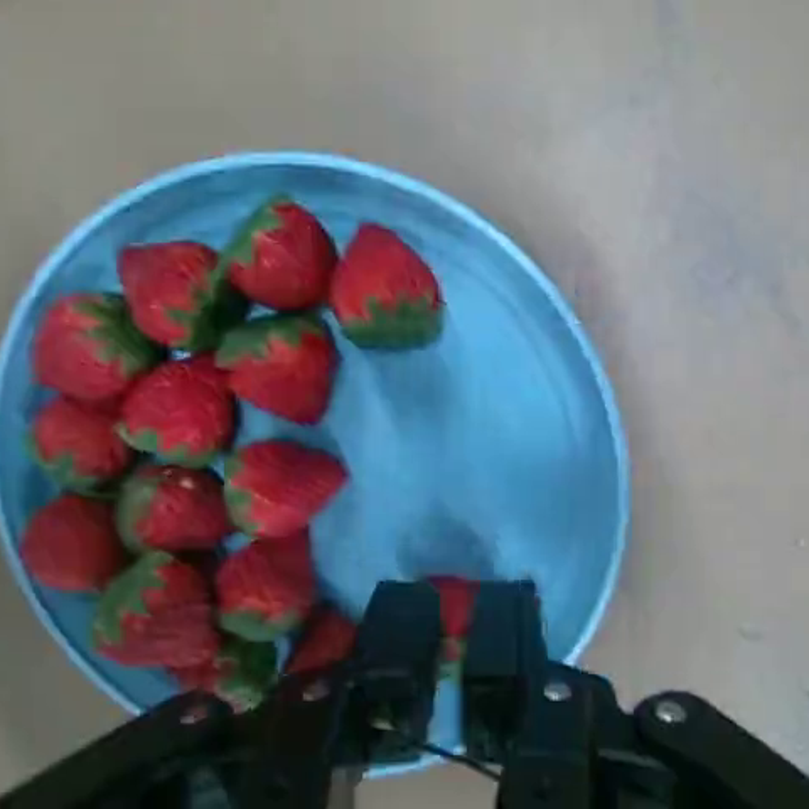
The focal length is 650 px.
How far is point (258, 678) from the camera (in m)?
0.21
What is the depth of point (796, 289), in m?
0.20
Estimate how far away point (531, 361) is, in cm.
20.0
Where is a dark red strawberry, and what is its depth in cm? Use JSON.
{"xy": [278, 358], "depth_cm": 18.0}
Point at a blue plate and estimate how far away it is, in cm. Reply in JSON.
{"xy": [481, 442], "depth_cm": 21.0}
